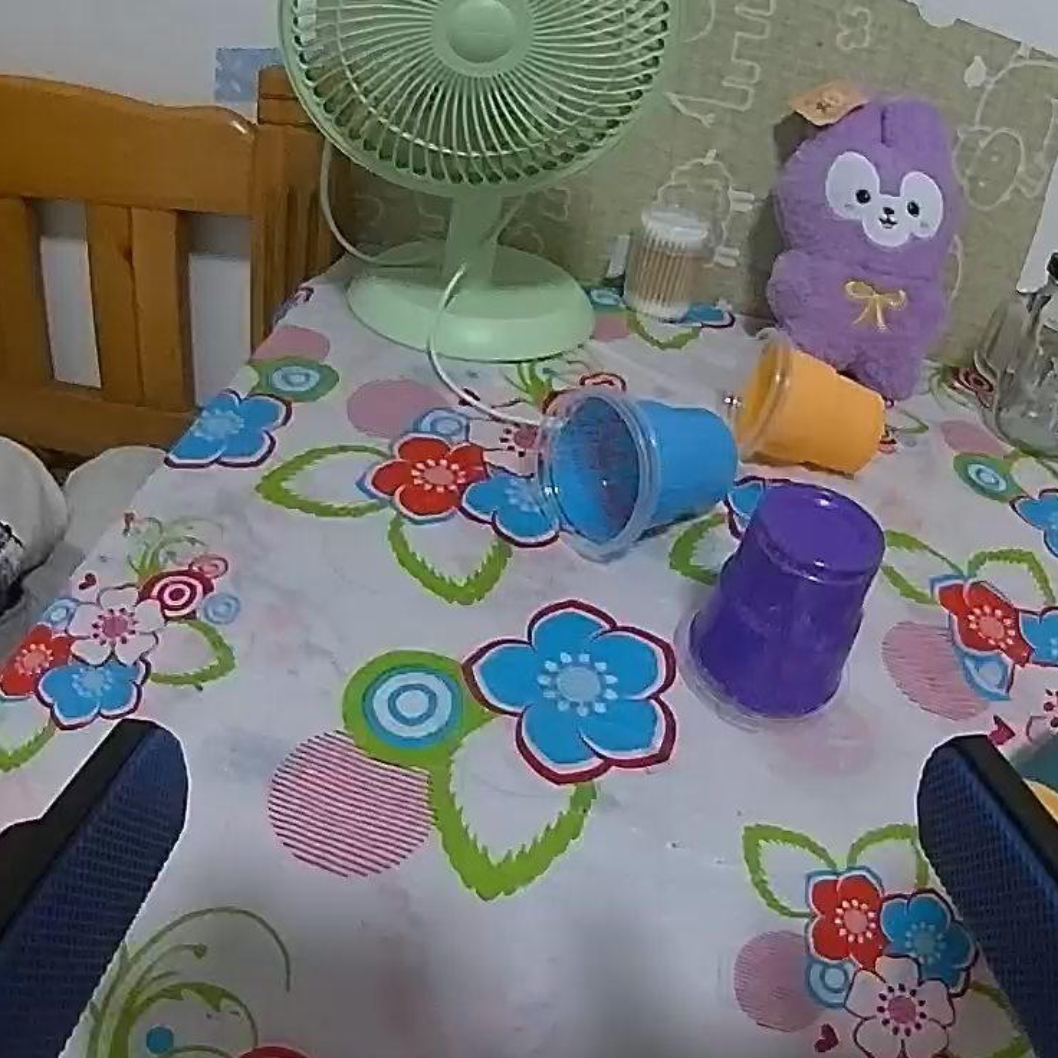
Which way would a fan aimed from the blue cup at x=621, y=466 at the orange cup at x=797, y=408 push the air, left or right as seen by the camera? right
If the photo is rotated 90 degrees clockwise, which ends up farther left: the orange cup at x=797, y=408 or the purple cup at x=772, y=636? the purple cup
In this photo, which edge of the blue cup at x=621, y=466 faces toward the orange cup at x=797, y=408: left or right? right
